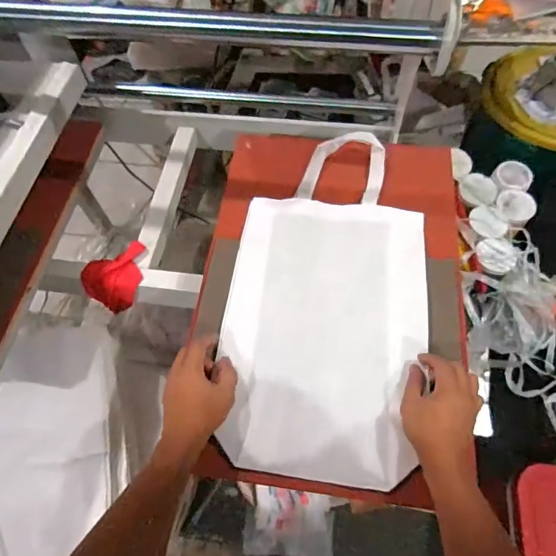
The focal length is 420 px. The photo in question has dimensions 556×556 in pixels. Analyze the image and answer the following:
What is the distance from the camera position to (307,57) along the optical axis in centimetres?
105.0

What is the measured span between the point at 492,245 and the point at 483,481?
0.58 metres

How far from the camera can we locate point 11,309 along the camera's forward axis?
0.66 m

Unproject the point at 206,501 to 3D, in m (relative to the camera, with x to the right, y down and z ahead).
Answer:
(-0.221, 0.690, 1.295)

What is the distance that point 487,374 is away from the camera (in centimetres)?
104.0

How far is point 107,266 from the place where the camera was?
31.14 inches

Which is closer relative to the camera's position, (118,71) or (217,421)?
(217,421)

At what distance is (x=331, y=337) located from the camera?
1.987 feet

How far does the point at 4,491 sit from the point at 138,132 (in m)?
0.77

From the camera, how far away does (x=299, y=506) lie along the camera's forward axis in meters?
0.83

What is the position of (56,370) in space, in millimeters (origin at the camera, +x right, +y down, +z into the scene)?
(-425, 177, 808)

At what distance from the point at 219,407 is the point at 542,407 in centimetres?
85.8

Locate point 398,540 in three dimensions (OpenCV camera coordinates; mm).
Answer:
(364, 791, 1264)

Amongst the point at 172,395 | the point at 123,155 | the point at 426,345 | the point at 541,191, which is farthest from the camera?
the point at 123,155

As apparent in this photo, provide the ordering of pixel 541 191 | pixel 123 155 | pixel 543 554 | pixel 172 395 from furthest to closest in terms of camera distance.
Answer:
1. pixel 123 155
2. pixel 541 191
3. pixel 543 554
4. pixel 172 395

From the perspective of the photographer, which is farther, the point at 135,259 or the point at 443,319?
the point at 135,259

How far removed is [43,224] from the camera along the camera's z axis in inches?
28.10

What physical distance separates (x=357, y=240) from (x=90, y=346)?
55.9cm

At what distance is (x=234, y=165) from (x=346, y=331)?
1.285 feet

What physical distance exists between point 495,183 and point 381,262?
2.107 ft

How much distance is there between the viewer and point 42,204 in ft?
2.30

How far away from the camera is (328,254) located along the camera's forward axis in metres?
0.68

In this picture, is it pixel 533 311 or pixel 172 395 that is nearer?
pixel 172 395
